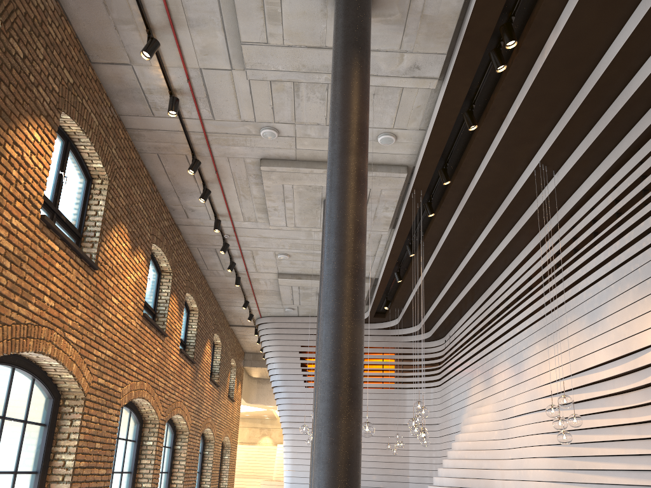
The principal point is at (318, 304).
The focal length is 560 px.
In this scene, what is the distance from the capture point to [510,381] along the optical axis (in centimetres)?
1022

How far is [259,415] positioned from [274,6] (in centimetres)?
3126

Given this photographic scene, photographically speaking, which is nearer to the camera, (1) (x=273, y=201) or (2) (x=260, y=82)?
(2) (x=260, y=82)

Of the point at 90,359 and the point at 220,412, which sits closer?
the point at 90,359

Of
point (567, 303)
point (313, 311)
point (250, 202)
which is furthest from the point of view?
point (313, 311)

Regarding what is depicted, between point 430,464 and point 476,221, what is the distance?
842 centimetres

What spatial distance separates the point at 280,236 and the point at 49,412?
19.9 feet

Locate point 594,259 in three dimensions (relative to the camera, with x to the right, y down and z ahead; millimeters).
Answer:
(3601, -590, 7338)

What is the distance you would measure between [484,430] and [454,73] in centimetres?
713

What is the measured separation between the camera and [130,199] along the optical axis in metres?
8.64

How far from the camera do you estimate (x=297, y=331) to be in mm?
17732

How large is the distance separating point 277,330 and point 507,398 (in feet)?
29.1

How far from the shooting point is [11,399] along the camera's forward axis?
619cm

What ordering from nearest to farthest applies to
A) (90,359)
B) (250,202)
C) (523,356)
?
(90,359) < (523,356) < (250,202)

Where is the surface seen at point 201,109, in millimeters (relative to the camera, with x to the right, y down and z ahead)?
(-1629, -2698, 7751)

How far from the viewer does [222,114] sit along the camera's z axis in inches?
308

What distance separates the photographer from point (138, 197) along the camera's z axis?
8999mm

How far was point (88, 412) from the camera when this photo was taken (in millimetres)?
7418

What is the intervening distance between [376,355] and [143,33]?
12.4m

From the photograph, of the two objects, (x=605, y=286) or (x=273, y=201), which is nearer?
(x=605, y=286)

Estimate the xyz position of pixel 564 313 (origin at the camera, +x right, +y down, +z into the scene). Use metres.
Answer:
(3.56, 0.13, 8.14)

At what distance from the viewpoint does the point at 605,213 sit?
743 cm

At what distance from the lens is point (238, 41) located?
21.3 feet
